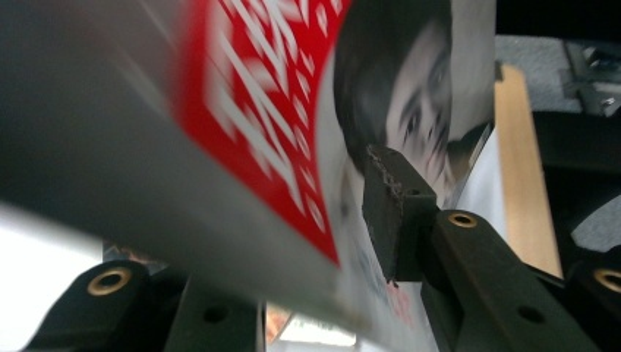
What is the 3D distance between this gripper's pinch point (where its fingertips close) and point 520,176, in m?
0.307

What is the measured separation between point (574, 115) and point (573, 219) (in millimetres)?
165

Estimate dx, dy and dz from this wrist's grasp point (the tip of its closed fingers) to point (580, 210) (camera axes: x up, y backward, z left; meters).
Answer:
(-0.042, -0.324, -0.367)

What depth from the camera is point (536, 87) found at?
53.50 inches

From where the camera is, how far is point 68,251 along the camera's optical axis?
29.1 centimetres

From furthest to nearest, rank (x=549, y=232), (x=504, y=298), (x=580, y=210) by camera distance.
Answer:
(x=580, y=210) → (x=549, y=232) → (x=504, y=298)

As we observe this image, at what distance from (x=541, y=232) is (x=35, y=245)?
1.568 ft

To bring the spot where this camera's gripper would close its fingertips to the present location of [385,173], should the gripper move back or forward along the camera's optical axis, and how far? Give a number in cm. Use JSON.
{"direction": "back", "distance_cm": 2.7}

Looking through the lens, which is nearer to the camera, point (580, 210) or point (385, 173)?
point (385, 173)

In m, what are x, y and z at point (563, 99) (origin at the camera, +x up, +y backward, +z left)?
(0.317, -1.310, -1.061)

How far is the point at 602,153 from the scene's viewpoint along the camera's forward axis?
358 millimetres

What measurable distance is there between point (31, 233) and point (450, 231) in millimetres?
383

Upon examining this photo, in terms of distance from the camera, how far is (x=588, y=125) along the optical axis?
1.252 feet

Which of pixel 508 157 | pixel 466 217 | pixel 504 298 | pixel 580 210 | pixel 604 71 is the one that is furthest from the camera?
pixel 604 71

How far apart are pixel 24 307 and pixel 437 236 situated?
13.58 inches

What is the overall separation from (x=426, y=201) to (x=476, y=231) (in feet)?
0.040

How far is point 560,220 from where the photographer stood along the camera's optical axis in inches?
17.67

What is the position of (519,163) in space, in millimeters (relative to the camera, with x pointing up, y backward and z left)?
(13, -343, -229)

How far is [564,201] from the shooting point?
424 millimetres

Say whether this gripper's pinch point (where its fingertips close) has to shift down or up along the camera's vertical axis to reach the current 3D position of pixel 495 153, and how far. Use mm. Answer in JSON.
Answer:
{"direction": "up", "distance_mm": 29}

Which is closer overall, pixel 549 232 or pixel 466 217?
pixel 466 217

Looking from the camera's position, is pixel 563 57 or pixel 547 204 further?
pixel 563 57

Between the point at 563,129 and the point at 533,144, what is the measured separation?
60 mm

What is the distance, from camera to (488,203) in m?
0.296

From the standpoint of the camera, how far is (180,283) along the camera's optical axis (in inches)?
2.65

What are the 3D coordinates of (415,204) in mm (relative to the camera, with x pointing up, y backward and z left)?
(-7, -75, -25)

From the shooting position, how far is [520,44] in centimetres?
153.3
